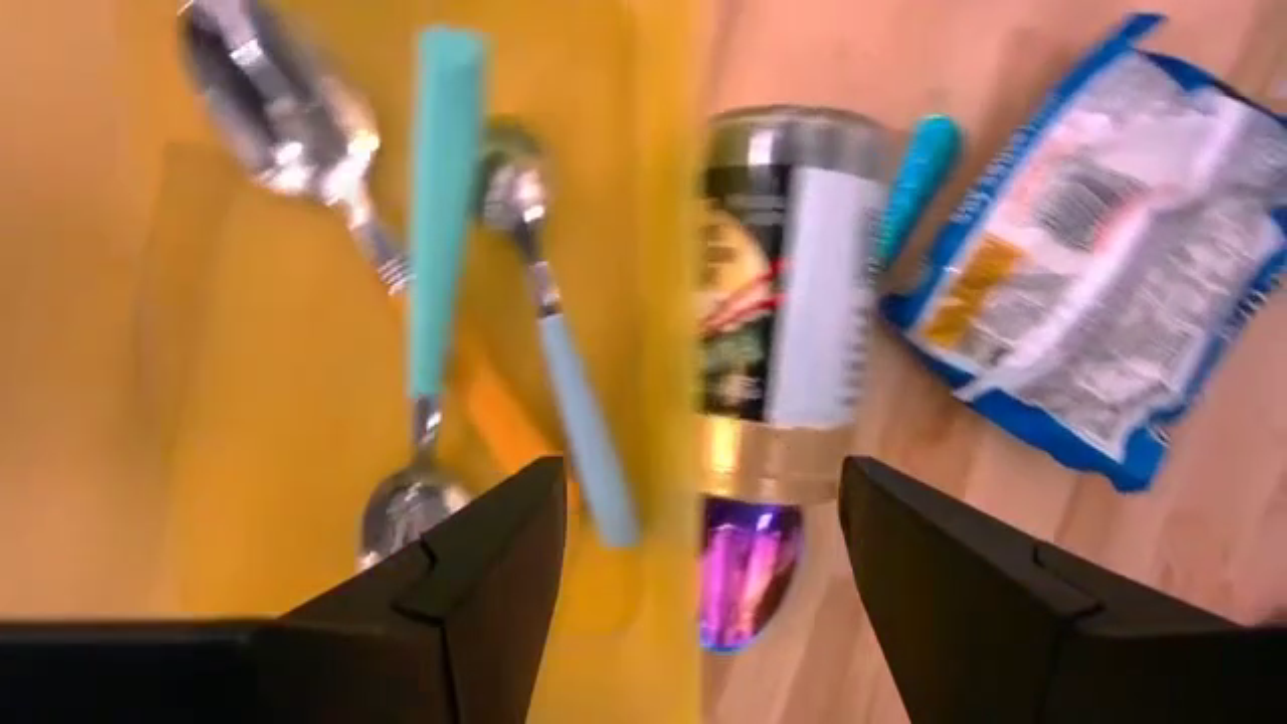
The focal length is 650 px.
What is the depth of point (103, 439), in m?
0.215
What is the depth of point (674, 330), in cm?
23.2
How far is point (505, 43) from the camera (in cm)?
21.4
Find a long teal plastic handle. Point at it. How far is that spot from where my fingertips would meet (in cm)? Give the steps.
Where the fingertips would meet: pixel (709, 482), depth ~ 11.0 cm
Long teal plastic handle: pixel (449, 49), depth ~ 18.6 cm
Forward = object depth - fingertip depth = 18.6 - 11.0 = 7.6 cm
Right of the fingertips ~ -6.8 cm
Down from the fingertips ~ -11.1 cm
Straight-line distance = sqrt(forward**2 + right**2 + down**2) = sqrt(7.6**2 + (-6.8)**2 + (-11.1)**2) = 15.1 cm
